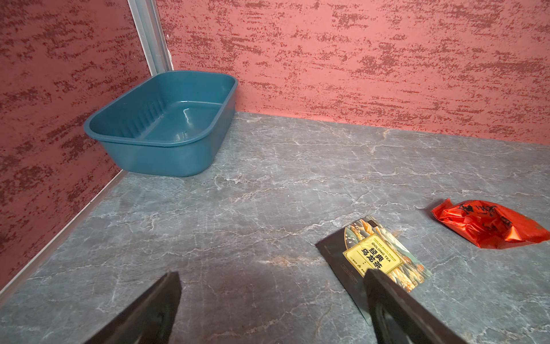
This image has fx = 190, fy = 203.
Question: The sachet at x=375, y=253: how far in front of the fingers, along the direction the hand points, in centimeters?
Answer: The forward distance from the fingertips along the tool axis to the sachet at x=375, y=253 is 8.5cm.

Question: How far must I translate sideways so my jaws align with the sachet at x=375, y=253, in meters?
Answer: I need to move sideways to line up with the sachet at x=375, y=253, and the move is 0.111m right.

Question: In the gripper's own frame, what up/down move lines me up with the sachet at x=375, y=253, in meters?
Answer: For the arm to point straight at the sachet at x=375, y=253, its up/down shift in the gripper frame is 0.080m down.

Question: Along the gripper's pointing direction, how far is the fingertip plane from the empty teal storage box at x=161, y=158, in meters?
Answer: The remaining forward travel before the fingers are even with the empty teal storage box at x=161, y=158 is 0.163m.

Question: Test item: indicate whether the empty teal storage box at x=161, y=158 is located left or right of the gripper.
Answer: Measured against the claw, the empty teal storage box at x=161, y=158 lies left.

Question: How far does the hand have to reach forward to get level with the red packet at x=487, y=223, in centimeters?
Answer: The forward offset of the red packet at x=487, y=223 from the gripper's fingertips along the approach axis is 10.3cm.

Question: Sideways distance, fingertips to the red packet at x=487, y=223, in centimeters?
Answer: Lining my fingers up with the red packet at x=487, y=223 takes a sideways move of 23.8cm right.

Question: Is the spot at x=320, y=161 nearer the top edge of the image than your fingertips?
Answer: Yes.

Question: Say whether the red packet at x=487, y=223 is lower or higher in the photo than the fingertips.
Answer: In the photo, the red packet at x=487, y=223 appears higher than the fingertips.

